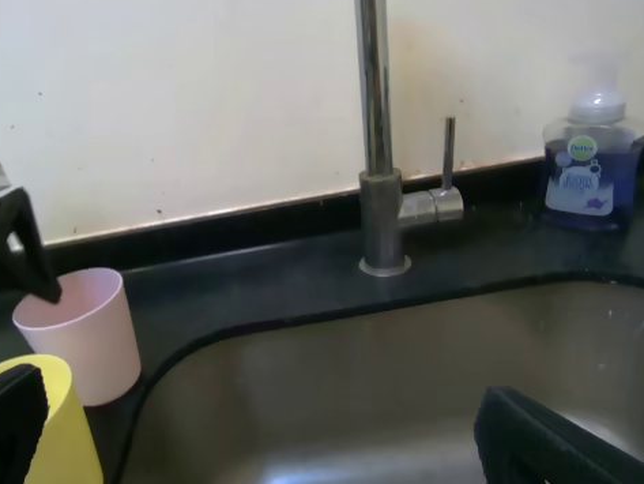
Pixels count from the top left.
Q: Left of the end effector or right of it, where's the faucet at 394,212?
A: Right
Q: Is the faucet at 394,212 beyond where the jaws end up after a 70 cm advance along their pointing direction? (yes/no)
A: No
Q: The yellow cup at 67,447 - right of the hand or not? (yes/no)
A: No
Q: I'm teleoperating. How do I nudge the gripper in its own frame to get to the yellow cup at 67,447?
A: Left: 9.8 cm, then down: 12.0 cm, then forward: 7.1 cm
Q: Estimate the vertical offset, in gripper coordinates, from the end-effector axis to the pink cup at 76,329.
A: Down: 11.3 cm
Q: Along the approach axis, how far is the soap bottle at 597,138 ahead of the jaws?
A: 32.1 cm
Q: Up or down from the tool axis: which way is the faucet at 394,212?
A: Down
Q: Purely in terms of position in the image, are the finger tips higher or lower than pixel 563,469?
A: Higher
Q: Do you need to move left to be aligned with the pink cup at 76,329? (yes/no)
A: Yes
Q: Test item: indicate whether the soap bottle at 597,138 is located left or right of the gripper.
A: Right
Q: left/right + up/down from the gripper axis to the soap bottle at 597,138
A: Right: 29.2 cm, then down: 3.0 cm
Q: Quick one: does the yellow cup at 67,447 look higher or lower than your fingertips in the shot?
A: Lower
